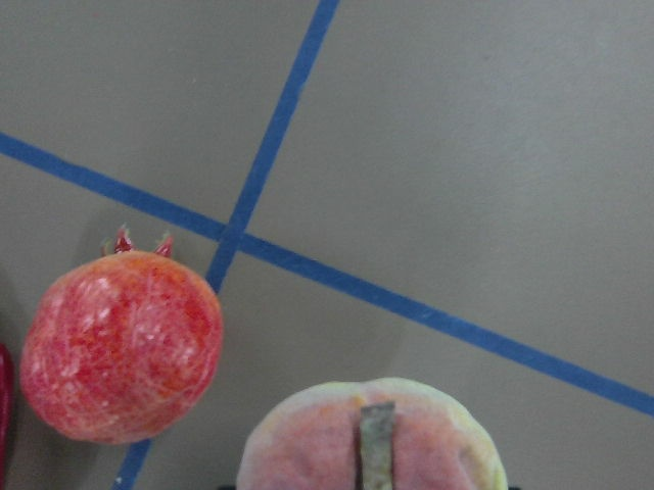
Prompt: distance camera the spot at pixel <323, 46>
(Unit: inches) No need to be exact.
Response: 10 in.

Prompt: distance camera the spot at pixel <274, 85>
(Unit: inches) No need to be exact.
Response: 10 in.

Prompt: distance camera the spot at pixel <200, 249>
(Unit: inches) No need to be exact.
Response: 9 in.

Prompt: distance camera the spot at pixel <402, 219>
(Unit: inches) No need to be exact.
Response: 10 in.

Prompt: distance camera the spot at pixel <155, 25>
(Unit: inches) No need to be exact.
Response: 10 in.

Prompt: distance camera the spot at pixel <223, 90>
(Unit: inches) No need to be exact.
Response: 10 in.

